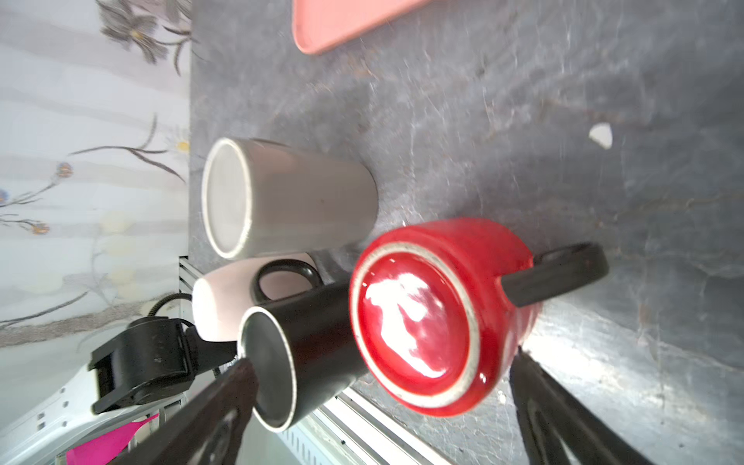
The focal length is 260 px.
Prompt: Next target the pink tray located at column 326, row 21: what gripper-frame move gets the fingertips there, in cm? Digits only. Use signs: + is right and up and forward.
Response: -5.3, 14.0, 26.7

Prompt: Quick sanity check: is the white mug located at column 221, row 297 closer than 40 centimeters to the end effector tips?
Response: yes

Prompt: Check the distance from my fingertips to the red mug located at column 450, row 288. [cm] Digits only.
Response: 4.0

